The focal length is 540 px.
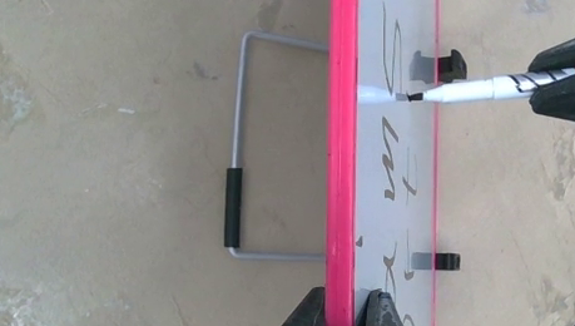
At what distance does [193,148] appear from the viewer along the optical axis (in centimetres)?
37.0

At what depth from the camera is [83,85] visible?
35.6 cm

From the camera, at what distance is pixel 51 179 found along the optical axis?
1.136 feet

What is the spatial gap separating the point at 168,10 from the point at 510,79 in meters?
0.24

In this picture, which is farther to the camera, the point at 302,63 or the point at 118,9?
the point at 302,63

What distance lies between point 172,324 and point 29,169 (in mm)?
125

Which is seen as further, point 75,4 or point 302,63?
point 302,63

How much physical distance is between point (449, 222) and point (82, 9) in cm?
29.5

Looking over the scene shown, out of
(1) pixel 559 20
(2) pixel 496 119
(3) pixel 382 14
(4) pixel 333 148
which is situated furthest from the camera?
(1) pixel 559 20

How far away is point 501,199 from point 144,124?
0.938 feet

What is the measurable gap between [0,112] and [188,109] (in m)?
0.10

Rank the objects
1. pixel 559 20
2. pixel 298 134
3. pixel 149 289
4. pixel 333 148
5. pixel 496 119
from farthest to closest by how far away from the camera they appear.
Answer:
pixel 559 20, pixel 496 119, pixel 298 134, pixel 149 289, pixel 333 148

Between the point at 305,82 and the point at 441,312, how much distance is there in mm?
209

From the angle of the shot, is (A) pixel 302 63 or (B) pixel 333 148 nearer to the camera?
(B) pixel 333 148

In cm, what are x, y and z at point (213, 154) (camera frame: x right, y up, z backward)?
(-4.7, 0.5, -37.3)

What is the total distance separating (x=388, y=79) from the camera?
16.1 cm

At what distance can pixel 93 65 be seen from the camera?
359mm

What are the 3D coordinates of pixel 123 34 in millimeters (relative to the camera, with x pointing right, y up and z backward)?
(-100, 79, -366)

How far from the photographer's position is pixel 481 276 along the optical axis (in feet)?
1.40

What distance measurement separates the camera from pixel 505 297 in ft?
1.41

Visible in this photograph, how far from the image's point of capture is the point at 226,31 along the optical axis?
1.258 ft

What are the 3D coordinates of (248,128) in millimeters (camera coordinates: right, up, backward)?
(-25, 23, -381)

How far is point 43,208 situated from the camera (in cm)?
34.3
